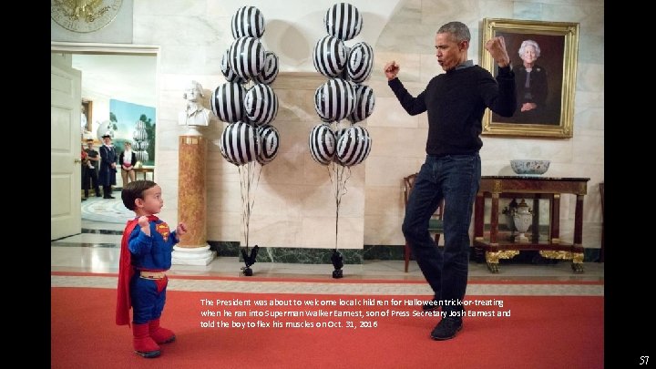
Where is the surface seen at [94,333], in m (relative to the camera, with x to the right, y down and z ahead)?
(-1.09, 0.69, 2.08)

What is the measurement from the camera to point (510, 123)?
4.58 meters

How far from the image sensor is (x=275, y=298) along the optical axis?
2805 millimetres

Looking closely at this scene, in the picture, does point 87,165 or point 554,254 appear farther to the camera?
point 87,165

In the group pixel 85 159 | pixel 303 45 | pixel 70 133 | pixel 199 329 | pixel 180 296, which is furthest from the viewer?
pixel 85 159

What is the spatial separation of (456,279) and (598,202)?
11.3ft

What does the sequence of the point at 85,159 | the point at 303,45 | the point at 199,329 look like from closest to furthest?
the point at 199,329 < the point at 303,45 < the point at 85,159

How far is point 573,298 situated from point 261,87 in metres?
2.63

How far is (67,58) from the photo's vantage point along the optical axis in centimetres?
518

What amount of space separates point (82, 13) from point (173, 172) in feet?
5.85

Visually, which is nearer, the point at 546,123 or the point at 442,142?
the point at 442,142

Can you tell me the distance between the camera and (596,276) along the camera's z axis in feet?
12.8

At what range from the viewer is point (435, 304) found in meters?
2.49

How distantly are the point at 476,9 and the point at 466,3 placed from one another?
0.40 feet

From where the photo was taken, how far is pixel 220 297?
279 cm

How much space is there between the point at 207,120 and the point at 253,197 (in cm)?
80

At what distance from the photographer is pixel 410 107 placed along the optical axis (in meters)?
2.52

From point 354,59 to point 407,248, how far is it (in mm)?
1667

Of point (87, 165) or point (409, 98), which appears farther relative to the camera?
point (87, 165)

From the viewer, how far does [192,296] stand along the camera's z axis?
2787 mm

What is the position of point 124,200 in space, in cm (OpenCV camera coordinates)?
(-85, 7, 186)

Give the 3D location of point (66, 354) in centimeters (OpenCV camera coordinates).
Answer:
(-106, 69, 181)

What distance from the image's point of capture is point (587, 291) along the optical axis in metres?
3.22
